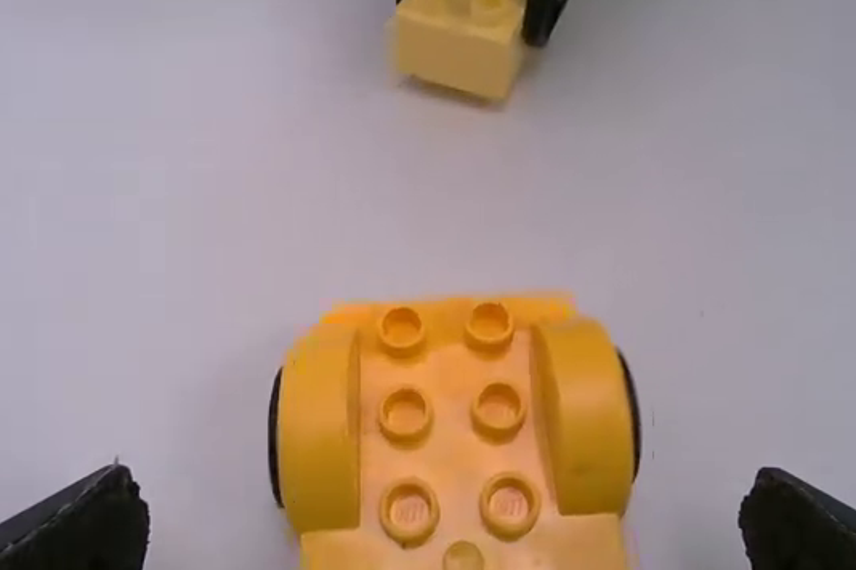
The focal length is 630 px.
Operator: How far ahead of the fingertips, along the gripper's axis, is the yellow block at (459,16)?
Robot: 4.1 inches along the approach axis.
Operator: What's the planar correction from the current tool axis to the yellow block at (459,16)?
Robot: The gripper should go 0.2 inches to the right and 2.5 inches up.
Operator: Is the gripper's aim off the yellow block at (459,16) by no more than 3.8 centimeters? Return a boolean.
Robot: False
